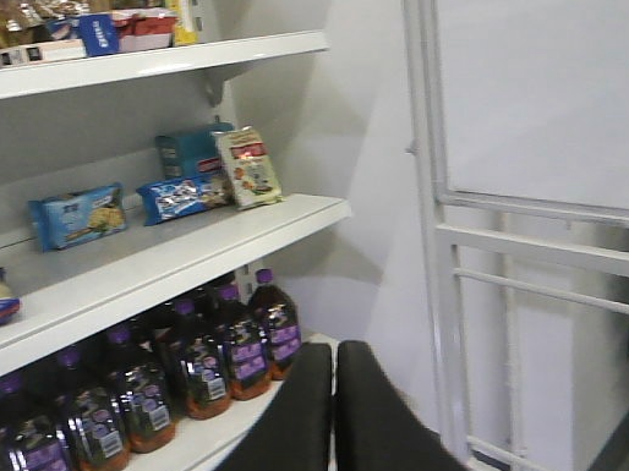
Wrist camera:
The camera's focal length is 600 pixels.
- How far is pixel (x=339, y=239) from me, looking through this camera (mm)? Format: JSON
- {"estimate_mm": 1387}
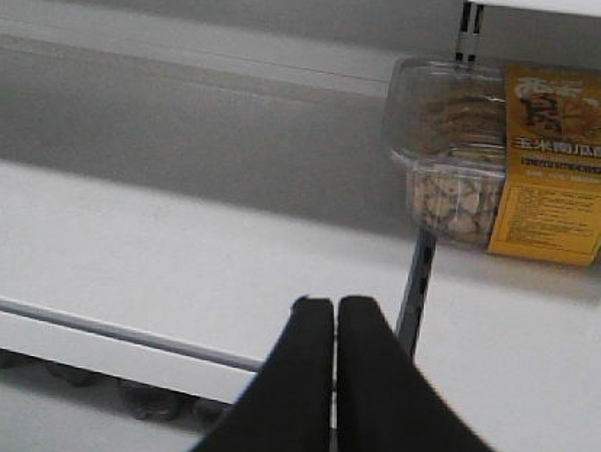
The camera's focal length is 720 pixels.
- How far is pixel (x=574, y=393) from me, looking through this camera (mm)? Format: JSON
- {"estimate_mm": 438}
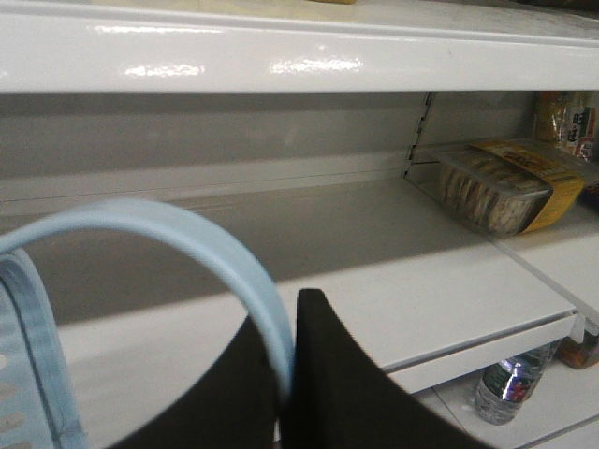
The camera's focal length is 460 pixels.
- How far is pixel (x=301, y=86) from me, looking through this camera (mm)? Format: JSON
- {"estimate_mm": 233}
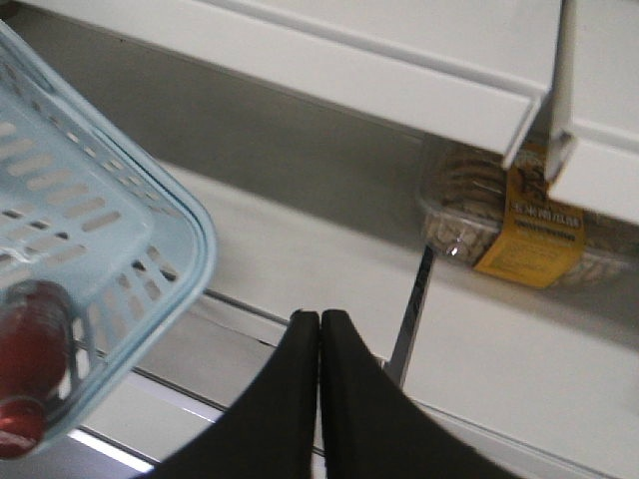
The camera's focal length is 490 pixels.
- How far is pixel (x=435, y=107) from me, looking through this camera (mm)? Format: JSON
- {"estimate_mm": 236}
